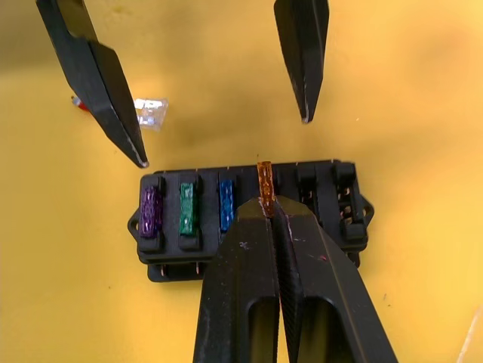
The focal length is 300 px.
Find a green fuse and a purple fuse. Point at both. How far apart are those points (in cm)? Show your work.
Green fuse: pixel (189, 218), depth ~ 12.5 cm
Purple fuse: pixel (152, 203), depth ~ 12.7 cm
Difference in the image plane ~ 1.8 cm
Depth difference = 12.7 - 12.5 = 0.2 cm
Total distance = sqrt(difference in the image plane**2 + depth difference**2) = sqrt(1.8**2 + 0.2**2) = 1.8 cm
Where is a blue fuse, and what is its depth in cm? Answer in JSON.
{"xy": [227, 185], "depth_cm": 12.9}
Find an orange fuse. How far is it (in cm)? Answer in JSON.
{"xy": [266, 178], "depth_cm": 10.9}
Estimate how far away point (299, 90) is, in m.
0.12
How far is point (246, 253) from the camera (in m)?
0.07
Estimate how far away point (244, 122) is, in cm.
16.0
